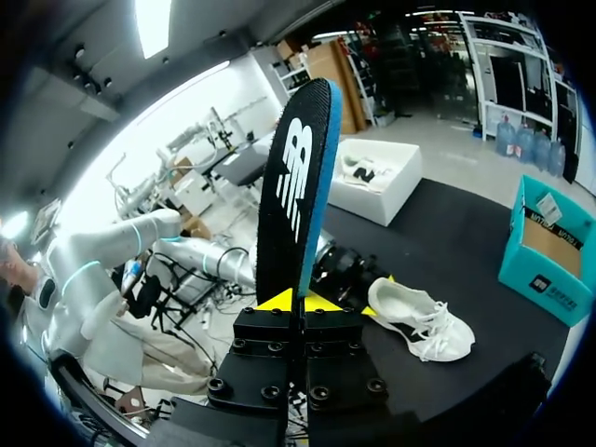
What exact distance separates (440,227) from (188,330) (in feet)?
7.281

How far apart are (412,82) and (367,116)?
7.005 ft

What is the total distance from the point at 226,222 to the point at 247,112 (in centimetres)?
277.2

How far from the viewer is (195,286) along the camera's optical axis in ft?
5.546

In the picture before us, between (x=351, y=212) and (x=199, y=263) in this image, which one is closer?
(x=199, y=263)

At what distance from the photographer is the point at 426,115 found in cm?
273.7

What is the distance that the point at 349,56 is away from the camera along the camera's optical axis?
2.358 m

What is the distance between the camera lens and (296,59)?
3467 millimetres

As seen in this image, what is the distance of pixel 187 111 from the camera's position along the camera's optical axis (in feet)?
11.096

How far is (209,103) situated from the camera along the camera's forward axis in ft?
11.704

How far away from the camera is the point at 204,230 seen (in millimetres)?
2709

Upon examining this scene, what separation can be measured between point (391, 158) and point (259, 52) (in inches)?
198.86

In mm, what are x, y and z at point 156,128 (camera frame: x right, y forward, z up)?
(-3105, 3126, 1993)

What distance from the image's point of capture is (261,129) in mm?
4375

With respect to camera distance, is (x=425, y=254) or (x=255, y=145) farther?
(x=255, y=145)

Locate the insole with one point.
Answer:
(294,187)

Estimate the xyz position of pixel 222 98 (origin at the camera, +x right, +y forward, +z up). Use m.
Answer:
(-1.782, 3.676, 2.794)

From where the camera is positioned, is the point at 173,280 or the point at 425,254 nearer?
the point at 425,254
